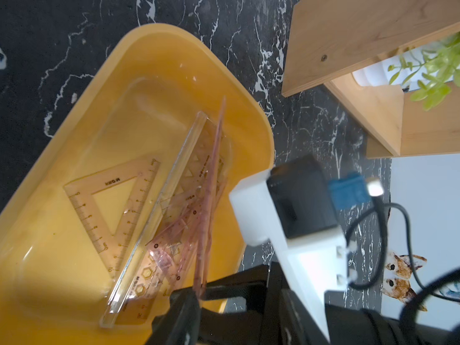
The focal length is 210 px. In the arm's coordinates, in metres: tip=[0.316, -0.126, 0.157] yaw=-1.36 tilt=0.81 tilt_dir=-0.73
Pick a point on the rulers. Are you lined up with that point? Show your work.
Rulers: at (155, 221)
Going straight down, the gripper lands at: (145, 237)
Error right in the picture ≈ 0.009 m
Error up in the picture ≈ 0.013 m
Picture right, in the arm's axes = (cos(yaw), sin(yaw)) = (cos(-1.36), sin(-1.36)) = (0.209, -0.978)
Picture up, in the arm's axes = (-sin(yaw), cos(yaw)) = (0.978, 0.209)
Move = error right * picture right + error up * picture up = 0.009 * (0.209, -0.978) + 0.013 * (0.978, 0.209) = (0.015, -0.006) m
Goal = tip + move = (0.316, -0.126) + (0.015, -0.006) = (0.331, -0.132) m
Length of the move = sqrt(0.015^2 + (-0.006)^2) = 0.016 m
Lined up (within 0.02 m)? 0.016 < 0.02, so yes
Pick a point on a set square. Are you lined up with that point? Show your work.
Set square: at (113, 207)
Going straight down, the gripper lands at: (145, 237)
Error right in the picture ≈ -0.026 m
Error up in the picture ≈ 0.029 m
Picture right, in the arm's axes = (cos(yaw), sin(yaw)) = (cos(-1.36), sin(-1.36)) = (0.209, -0.978)
Picture up, in the arm's axes = (-sin(yaw), cos(yaw)) = (0.978, 0.209)
Move = error right * picture right + error up * picture up = -0.026 * (0.209, -0.978) + 0.029 * (0.978, 0.209) = (0.023, 0.031) m
Goal = tip + move = (0.316, -0.126) + (0.023, 0.031) = (0.339, -0.095) m
Length of the move = sqrt(0.023^2 + 0.031^2) = 0.039 m
Lined up (within 0.02 m)? 0.039 >= 0.02, so no
